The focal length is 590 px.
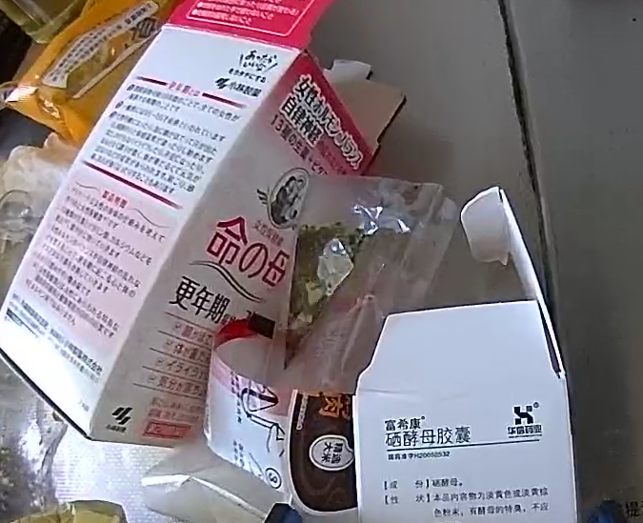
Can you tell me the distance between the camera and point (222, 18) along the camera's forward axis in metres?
0.159

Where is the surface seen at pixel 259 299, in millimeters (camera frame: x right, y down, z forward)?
(-18, 11, 169)

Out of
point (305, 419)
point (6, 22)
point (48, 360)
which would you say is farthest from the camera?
point (6, 22)

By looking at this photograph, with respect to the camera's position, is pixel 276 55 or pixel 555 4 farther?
pixel 555 4

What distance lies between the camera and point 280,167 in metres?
0.155

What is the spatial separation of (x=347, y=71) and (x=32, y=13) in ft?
0.653

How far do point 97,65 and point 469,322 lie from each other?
18.1 centimetres

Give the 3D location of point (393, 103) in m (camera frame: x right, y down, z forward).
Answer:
(0.023, -0.055, 0.197)

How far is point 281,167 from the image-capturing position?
0.156 metres

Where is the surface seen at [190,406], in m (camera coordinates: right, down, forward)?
(-0.038, 0.039, 0.160)

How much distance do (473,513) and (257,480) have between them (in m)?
0.053

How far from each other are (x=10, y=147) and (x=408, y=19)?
22.2 centimetres

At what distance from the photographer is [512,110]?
0.180 metres

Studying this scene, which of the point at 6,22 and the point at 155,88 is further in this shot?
the point at 6,22

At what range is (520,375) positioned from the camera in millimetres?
109

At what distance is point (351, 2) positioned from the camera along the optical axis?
22.4 cm

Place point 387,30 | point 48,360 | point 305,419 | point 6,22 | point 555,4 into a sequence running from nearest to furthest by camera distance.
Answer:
point 305,419, point 48,360, point 555,4, point 387,30, point 6,22

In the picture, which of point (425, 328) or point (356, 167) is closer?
point (425, 328)

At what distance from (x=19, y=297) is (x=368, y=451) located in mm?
112

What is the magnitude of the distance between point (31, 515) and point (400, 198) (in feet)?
0.476

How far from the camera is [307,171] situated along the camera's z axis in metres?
0.166

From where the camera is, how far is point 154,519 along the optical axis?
17.9cm

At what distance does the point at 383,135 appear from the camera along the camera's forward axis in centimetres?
19.5
